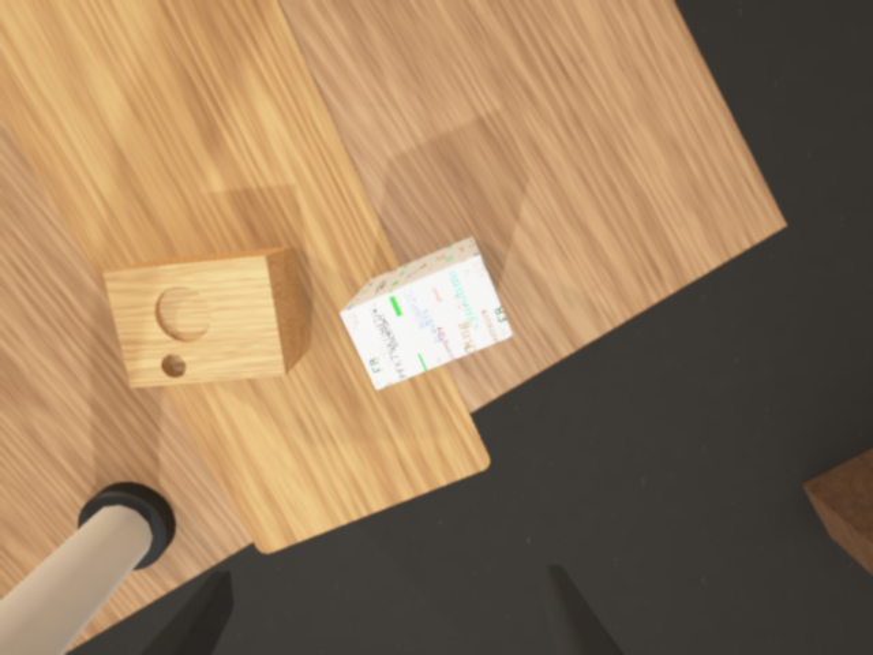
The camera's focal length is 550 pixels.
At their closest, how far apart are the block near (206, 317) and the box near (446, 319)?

0.07 meters

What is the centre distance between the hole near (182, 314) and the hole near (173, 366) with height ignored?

0.04 meters

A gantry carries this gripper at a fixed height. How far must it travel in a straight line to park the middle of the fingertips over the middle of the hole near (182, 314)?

0.20 meters

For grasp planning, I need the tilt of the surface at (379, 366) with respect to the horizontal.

0°

